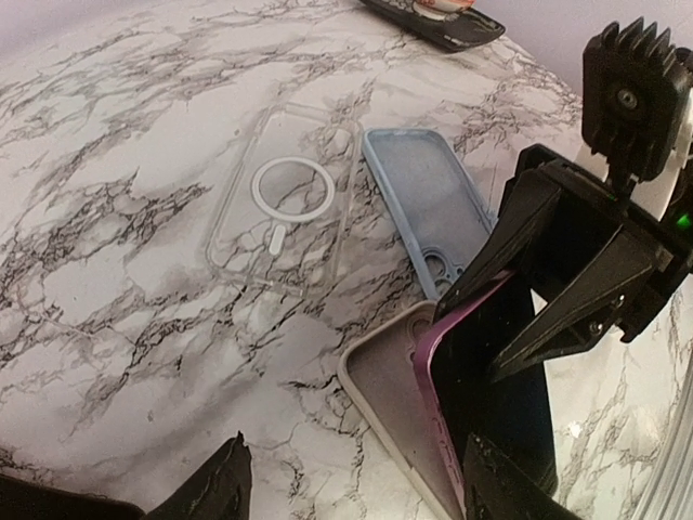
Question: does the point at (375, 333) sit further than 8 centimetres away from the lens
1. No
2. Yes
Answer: 2.

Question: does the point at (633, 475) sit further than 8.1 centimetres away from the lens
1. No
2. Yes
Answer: 2.

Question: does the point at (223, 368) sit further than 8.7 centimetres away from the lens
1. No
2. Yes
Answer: 2.

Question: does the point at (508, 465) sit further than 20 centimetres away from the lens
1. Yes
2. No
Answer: 2.

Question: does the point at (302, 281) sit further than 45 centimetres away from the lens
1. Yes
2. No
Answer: 2.

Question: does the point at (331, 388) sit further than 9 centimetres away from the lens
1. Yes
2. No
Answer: 1.

